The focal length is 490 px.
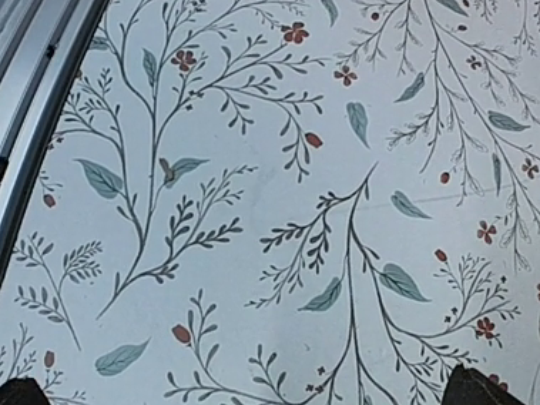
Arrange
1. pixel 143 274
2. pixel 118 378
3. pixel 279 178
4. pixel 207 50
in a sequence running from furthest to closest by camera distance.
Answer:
pixel 207 50 → pixel 279 178 → pixel 143 274 → pixel 118 378

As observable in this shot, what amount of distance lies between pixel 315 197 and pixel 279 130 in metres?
0.046

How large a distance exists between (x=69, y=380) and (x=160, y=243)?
87 millimetres

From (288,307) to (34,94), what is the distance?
19.9 centimetres

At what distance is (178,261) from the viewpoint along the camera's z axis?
249 millimetres

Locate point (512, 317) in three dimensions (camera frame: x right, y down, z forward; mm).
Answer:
(142, 69, 257)

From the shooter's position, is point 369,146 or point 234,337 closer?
point 234,337

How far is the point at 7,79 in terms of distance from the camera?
27.5 cm

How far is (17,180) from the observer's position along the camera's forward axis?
253 millimetres

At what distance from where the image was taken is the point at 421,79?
310 mm

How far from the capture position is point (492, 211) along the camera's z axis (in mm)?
280

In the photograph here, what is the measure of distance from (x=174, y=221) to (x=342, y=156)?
0.341 feet

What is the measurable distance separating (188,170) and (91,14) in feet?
0.457

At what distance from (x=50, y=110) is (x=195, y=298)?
14.5 cm

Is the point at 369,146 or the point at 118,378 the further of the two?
the point at 369,146

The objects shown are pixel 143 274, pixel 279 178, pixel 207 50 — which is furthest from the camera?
pixel 207 50

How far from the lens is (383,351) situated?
243mm

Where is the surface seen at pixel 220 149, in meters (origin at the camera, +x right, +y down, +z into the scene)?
(-0.028, -0.030, 0.274)

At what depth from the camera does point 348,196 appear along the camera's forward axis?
27.3 centimetres

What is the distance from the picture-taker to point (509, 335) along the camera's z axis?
9.95 inches

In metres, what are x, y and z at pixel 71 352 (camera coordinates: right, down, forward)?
(-0.099, 0.078, 0.224)

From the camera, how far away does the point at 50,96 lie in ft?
0.904
